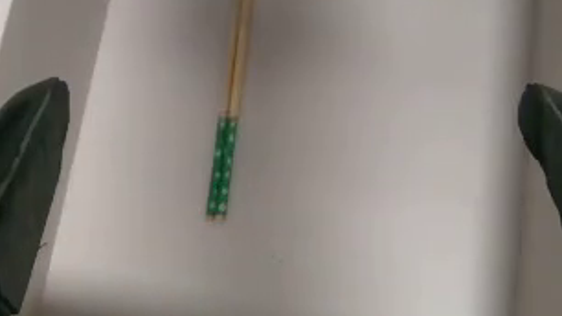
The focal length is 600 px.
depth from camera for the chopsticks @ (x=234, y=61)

Around 45.9 centimeters.

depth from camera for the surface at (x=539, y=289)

Around 38.8 centimeters.

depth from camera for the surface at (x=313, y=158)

Around 44.5 centimeters.

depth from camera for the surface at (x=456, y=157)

Around 44.7 centimeters.

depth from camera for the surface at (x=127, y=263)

Around 42.7 centimeters.

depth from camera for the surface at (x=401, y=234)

Around 43.3 centimeters.

